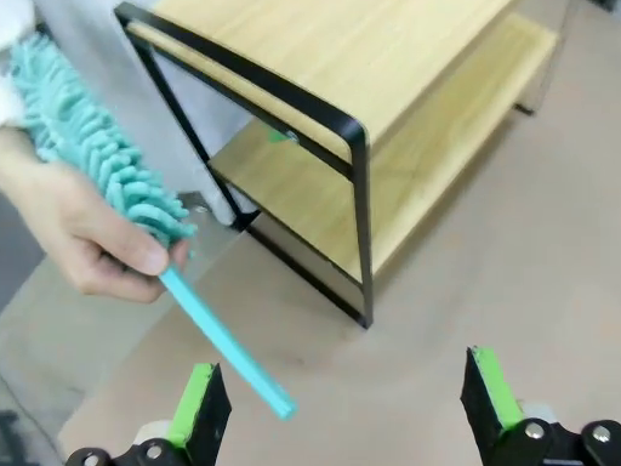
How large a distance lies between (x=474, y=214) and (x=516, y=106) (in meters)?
0.205

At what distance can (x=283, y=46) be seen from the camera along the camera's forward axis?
23.2 cm

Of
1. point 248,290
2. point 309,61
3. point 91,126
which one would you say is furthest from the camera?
point 248,290

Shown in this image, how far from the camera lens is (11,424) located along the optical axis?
1.392m

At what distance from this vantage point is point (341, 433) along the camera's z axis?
17.90 inches

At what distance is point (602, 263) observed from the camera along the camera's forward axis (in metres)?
0.484

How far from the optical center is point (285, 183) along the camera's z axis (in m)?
0.407

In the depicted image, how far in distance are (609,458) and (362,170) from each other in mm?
156

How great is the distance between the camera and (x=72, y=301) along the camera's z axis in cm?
159.3

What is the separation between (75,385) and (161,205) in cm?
154.3

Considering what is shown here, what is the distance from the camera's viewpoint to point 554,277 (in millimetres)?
489

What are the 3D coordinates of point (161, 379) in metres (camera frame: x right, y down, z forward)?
(-0.185, 0.181, 0.507)

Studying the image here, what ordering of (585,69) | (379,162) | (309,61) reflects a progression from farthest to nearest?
(585,69) > (379,162) > (309,61)

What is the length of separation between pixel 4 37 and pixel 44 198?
243mm

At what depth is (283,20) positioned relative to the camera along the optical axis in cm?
24.3

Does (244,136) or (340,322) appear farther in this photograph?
(340,322)

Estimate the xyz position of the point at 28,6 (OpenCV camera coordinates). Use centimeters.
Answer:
(-30.4, -24.3, 36.1)

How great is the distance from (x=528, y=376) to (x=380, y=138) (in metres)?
0.390

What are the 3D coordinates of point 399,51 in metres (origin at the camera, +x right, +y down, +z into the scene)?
(0.047, -0.096, 0.218)

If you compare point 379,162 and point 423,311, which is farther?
point 423,311

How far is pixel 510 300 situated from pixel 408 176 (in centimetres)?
22.1

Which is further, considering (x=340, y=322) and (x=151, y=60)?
(x=340, y=322)

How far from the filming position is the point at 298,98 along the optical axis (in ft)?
0.624
